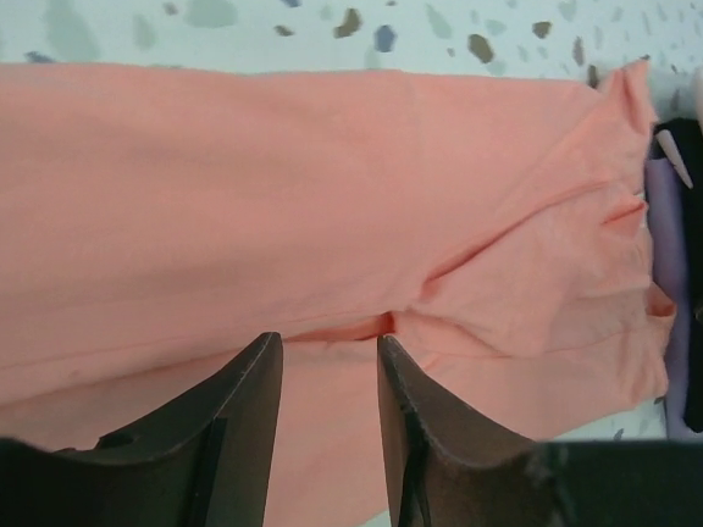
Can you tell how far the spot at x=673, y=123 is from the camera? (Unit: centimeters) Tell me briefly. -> 35.3 cm.
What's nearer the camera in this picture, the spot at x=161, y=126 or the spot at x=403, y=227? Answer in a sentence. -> The spot at x=161, y=126 is closest.
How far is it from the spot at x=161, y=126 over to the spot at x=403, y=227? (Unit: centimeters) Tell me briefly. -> Just about 11.9 cm.
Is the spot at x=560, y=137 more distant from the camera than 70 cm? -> No
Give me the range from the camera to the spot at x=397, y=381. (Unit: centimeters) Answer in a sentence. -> Its depth is about 10.3 cm.
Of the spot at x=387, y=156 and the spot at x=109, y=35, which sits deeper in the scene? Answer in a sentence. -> It's the spot at x=387, y=156.
